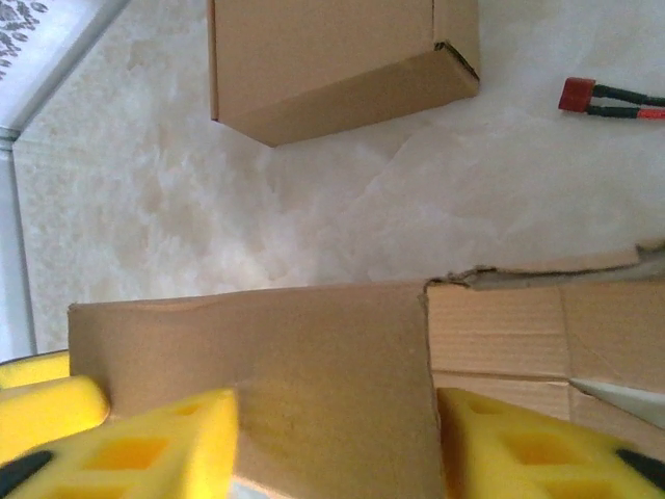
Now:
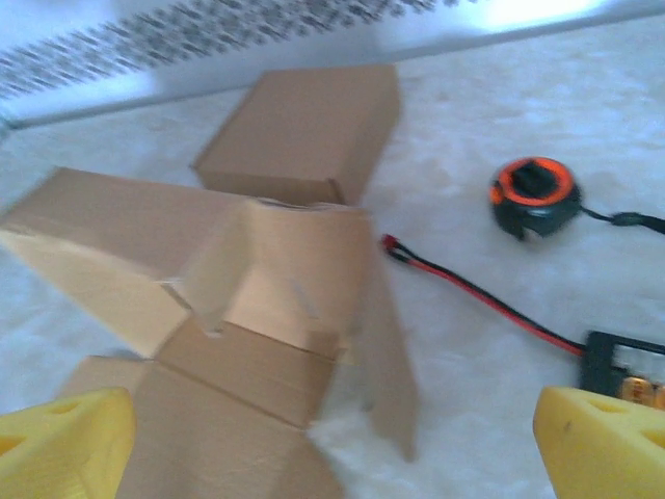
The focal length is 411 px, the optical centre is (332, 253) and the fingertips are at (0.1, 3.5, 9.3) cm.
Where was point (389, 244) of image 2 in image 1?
[585, 97]
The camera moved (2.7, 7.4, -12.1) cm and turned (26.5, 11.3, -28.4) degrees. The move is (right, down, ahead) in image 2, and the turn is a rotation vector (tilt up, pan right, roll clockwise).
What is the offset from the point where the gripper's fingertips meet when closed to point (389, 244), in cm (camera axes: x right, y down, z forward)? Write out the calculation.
In image 1: (585, 97)
Lens distortion: small
With the camera's turn undone = (585, 97) rotated by (-26.5, -11.3, 28.4) degrees = (480, 398)
Disparity in y = 398 − 244 = 154 px
Pixels from centre = 398 − 253 = 145 px
Depth = (focal length × move down − pixels from centre × move ahead) / disparity = (411 × 7.4 − 145 × (-12.1)) / 154 = (3041.4 − (-1754.5)) / 154 = 4795.9 / 154 = 31.1 cm
Right of the camera = (x − centre x) × depth / focal length = (389 − 332) × 31.1 / 411 = 4.3 cm
Down from the camera = (y − centre y) × depth / focal length = (244 − 253) × 31.1 / 411 = -0.7 cm
From the fingertips = (right, down, depth) − fingertips = (4.3, -0.7, 31.1) − (0.1, 3.5, 9.3) = (4.2, -4.2, 21.8) cm
Between the fingers? no
